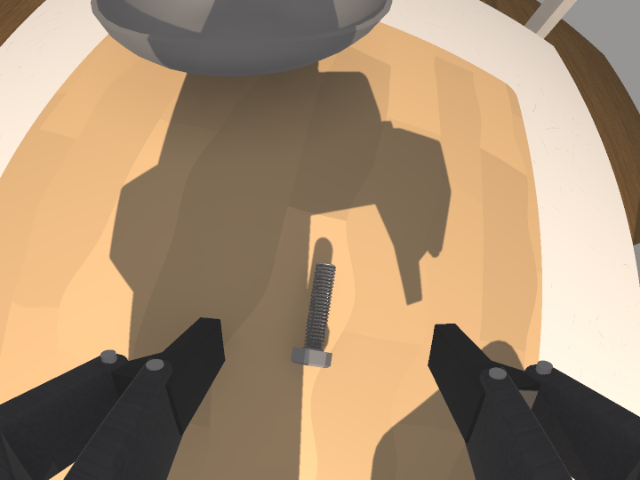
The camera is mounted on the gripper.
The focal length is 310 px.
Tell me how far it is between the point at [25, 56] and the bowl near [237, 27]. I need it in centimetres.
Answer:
about 16.7 centimeters
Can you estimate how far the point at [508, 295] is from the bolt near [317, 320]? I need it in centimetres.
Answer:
about 10.2 centimeters
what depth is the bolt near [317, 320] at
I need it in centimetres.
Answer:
about 10.7 centimeters
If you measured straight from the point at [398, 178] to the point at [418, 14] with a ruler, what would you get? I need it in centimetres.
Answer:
about 19.1 centimeters
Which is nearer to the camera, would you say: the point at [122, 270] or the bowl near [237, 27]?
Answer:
the point at [122, 270]
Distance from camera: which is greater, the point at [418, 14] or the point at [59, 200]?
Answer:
the point at [418, 14]
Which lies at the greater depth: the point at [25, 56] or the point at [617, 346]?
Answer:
the point at [617, 346]
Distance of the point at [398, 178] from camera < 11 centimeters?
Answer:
no
